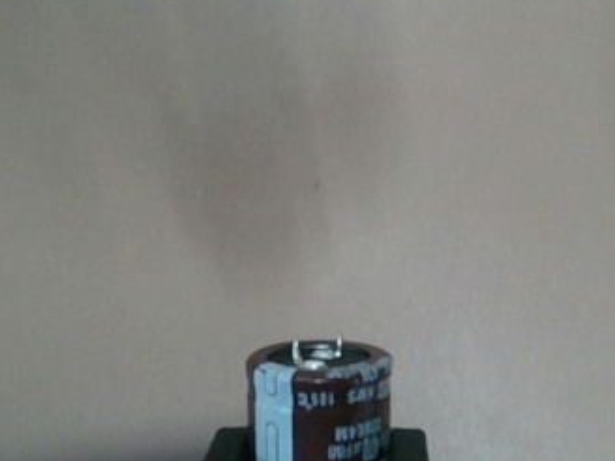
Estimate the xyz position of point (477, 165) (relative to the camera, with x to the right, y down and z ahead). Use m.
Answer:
(0.058, -0.022, 0.243)

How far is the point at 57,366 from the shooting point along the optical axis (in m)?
0.257

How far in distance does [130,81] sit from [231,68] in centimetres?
3.3

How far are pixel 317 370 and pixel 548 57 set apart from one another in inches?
6.00

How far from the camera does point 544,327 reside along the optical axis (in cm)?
25.1

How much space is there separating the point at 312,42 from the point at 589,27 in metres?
0.093

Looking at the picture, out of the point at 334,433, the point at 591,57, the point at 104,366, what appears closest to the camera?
the point at 334,433

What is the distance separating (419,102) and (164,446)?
0.149 metres

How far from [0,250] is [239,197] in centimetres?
8.2

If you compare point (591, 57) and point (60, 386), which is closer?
point (591, 57)

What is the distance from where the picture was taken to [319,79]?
239 mm

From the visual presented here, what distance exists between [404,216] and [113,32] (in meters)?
0.112

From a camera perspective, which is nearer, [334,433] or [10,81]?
[334,433]

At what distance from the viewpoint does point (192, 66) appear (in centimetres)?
24.0

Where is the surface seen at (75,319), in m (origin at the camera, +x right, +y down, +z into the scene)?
(-0.078, 0.030, 0.254)

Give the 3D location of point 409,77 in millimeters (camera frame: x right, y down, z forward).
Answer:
(34, -51, 239)

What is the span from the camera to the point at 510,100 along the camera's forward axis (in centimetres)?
23.9

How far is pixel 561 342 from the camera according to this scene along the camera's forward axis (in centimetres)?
25.2

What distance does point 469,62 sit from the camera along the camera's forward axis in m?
0.237

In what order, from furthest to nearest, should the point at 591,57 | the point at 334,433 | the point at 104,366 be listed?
1. the point at 104,366
2. the point at 591,57
3. the point at 334,433

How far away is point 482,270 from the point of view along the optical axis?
0.248 meters

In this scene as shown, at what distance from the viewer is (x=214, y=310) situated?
0.829 feet
